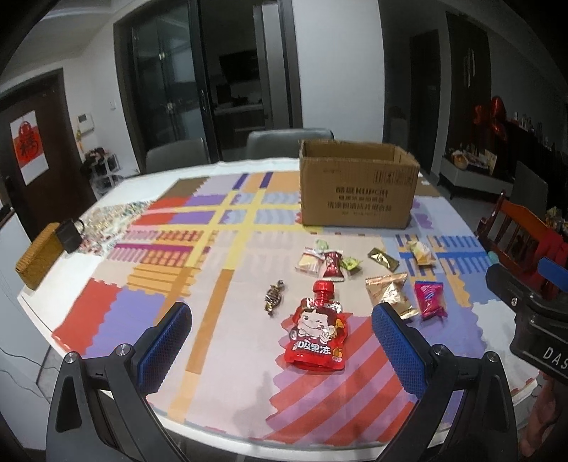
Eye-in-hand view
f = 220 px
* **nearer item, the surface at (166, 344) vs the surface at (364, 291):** The surface at (166, 344).
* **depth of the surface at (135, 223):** 561 mm.
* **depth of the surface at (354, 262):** 349 mm.
